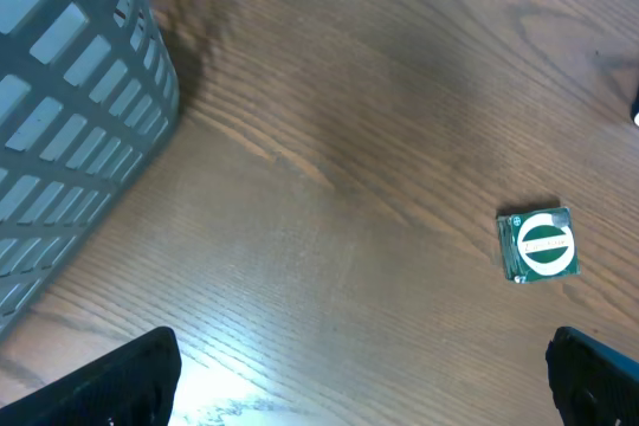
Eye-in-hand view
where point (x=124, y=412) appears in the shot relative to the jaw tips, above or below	below
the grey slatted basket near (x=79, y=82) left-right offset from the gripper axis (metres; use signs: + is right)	-0.127
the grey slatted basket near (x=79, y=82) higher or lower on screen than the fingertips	higher
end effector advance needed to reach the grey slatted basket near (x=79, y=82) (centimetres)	11.1
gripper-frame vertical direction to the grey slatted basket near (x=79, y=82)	up
